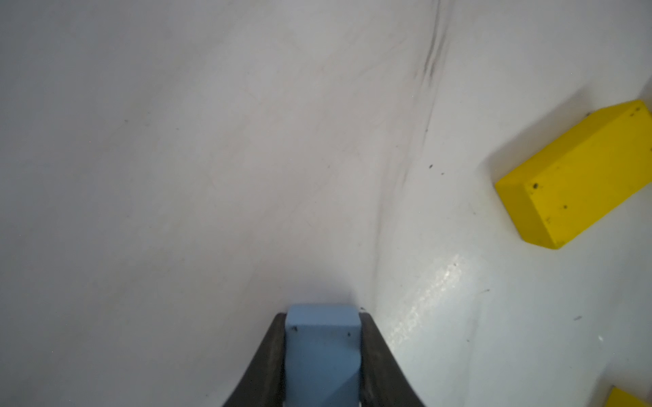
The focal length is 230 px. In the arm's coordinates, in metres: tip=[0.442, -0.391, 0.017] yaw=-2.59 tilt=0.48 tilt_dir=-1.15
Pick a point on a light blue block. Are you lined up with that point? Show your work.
Light blue block: at (322, 349)
Spot straight below the gripper: (323, 327)
Error right in the image ≈ -0.001 m
Error up in the image ≈ 0.000 m
Image right, in the arm's axes = (cos(yaw), sin(yaw)) = (cos(-2.59), sin(-2.59)) = (-0.852, -0.524)
Image up, in the arm's axes = (-sin(yaw), cos(yaw)) = (0.524, -0.852)
Move = error right × image right + error up × image up = -0.001 × (-0.852, -0.524) + 0.000 × (0.524, -0.852) = (0.001, 0.001) m
Goal = tip + move = (0.442, -0.391) + (0.001, 0.001) = (0.443, -0.390) m
Distance to move = √(0.001² + 0.001²) = 0.001 m
Lined up (within 0.02 m)? 0.001 < 0.02, so yes
